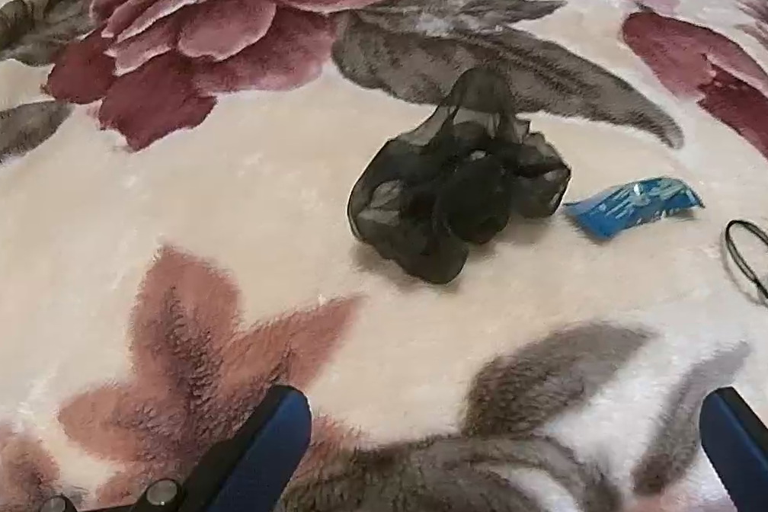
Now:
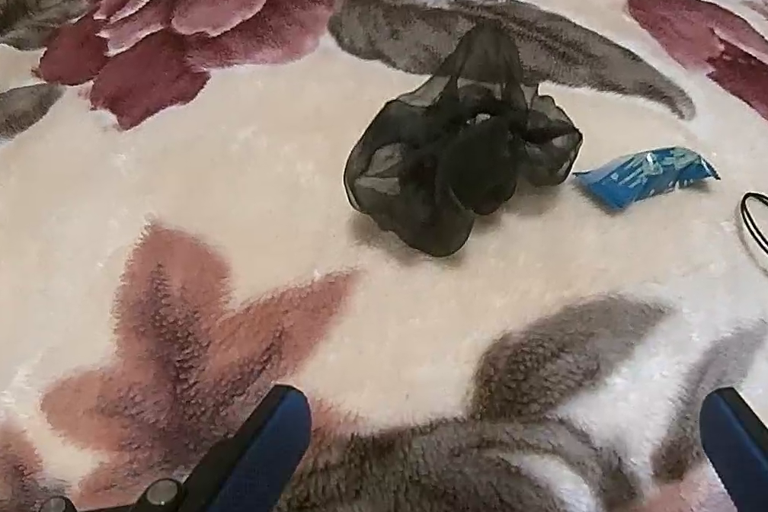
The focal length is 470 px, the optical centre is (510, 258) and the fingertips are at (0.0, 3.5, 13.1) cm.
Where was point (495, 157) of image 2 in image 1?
[488, 194]
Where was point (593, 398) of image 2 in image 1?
[577, 418]
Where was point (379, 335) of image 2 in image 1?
[380, 357]
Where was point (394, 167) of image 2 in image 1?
[394, 201]
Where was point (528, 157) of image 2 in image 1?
[520, 190]
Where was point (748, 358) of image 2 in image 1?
[728, 380]
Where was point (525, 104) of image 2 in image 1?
[517, 140]
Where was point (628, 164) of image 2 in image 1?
[616, 194]
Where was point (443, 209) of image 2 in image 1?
[440, 240]
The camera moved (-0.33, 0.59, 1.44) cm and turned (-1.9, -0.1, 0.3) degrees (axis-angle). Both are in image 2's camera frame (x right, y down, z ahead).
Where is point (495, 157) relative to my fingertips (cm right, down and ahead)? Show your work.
In image 1: (488, 194)
Lens distortion: too large to triangulate
Depth by eye ≈ 19.8 cm
Right of the camera = (x - centre x) * depth / focal length = (495 - 510) * 19.8 / 470 = -0.6 cm
Down from the camera = (y - centre y) * depth / focal length = (157 - 258) * 19.8 / 470 = -4.3 cm
From the fingertips = (right, down, depth) - fingertips = (-0.6, -4.3, 19.8) - (0.0, 3.5, 13.1) = (-0.6, -7.8, 6.7) cm
If I closed now, would that point be between the fingertips? no
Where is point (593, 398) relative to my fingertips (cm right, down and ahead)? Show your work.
In image 1: (577, 418)
Lens distortion: small
With the camera's turn undone = (577, 418) rotated by (1.9, 0.1, -0.3) degrees = (578, 400)
Disparity in x = 578 - 593 = -15 px
Pixels from centre = 578 - 510 = 68 px
Depth = (focal length * move right - pixels from centre * move ahead) / disparity = (470 * (-0.33) - 68 * 1.44) / (-15) = (-155.1 - 97.92) / (-15) = -253.02 / (-15) = 16.9 cm
Right of the camera ≈ 3.1 cm
Down from the camera ≈ 5.3 cm
From the fingertips = (right, down, depth) - fingertips = (3.1, 5.3, 16.9) - (0.0, 3.5, 13.1) = (3.1, 1.8, 3.8) cm
If I closed now, would that point be between the fingertips? no
